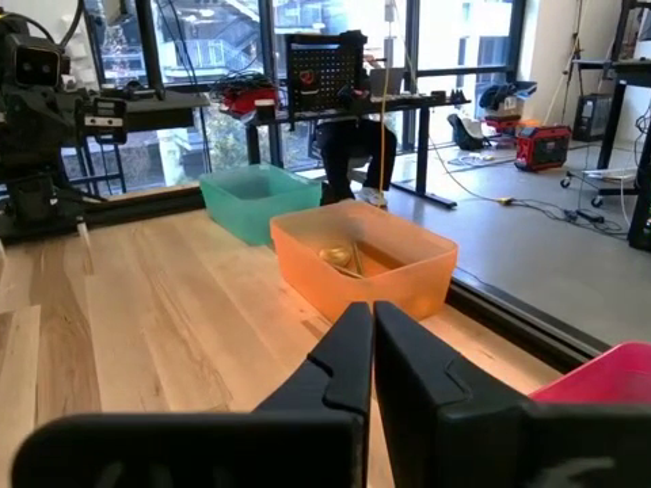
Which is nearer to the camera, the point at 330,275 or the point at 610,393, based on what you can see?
the point at 610,393

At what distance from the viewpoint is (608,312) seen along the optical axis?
193.6 cm

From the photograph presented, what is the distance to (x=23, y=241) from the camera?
2.104ft

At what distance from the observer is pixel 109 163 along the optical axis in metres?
3.419

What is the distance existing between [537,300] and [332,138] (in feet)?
5.727

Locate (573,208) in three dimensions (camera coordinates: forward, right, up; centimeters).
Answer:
(315.0, 178.9, 25.9)

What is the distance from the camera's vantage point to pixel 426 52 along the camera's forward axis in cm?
457.8

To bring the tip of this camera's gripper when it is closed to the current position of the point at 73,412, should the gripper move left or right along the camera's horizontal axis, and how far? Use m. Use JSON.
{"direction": "left", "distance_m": 0.197}

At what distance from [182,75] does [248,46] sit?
1.908ft

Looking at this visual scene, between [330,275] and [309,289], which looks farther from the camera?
[309,289]

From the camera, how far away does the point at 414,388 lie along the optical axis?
6.8 centimetres

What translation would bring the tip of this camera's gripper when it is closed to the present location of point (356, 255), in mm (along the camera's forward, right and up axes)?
(433, 26, 5)

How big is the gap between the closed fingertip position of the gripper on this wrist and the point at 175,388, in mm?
287

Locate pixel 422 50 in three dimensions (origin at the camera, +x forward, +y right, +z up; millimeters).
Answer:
(4557, 1009, 2007)

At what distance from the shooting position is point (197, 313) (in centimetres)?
44.8

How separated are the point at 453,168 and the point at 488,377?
443.0 cm

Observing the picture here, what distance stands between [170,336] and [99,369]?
0.210 feet

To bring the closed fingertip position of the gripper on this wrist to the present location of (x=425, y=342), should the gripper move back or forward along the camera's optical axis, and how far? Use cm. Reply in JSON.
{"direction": "back", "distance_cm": 2.9}

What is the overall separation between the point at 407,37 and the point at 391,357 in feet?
16.085

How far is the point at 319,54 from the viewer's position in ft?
7.801

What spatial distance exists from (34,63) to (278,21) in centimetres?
355.1

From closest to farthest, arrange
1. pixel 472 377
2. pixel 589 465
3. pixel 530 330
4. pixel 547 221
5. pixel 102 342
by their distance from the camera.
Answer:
1. pixel 589 465
2. pixel 472 377
3. pixel 530 330
4. pixel 102 342
5. pixel 547 221

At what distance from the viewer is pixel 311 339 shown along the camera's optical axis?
0.401m

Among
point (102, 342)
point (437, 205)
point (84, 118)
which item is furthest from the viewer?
point (437, 205)

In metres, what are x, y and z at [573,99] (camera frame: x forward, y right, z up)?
(4.845, 2.755, 1.607)

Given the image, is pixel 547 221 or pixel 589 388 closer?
pixel 589 388

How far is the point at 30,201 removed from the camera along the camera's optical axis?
633mm
